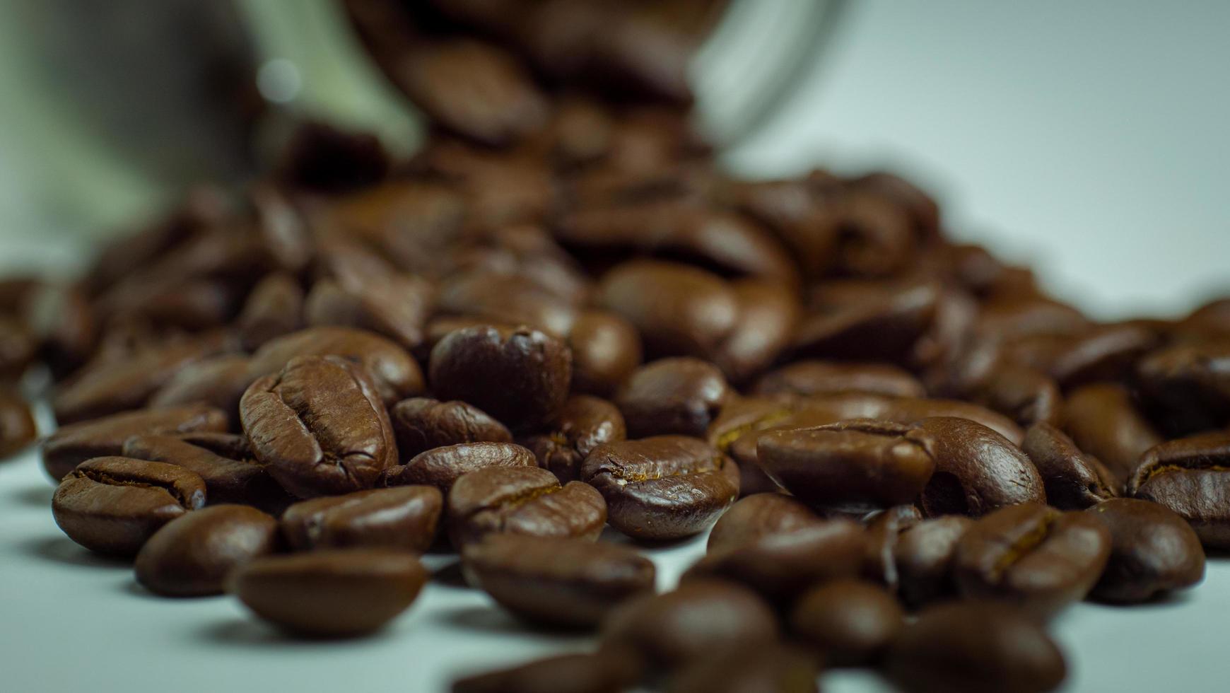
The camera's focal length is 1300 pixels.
From one end to the other, the roasted coffee bean located at 330,588 is roughly 1 cm.
The roasted coffee bean located at 330,588 and the out-of-focus coffee bean located at 123,501 sit about 2 cm from each other.
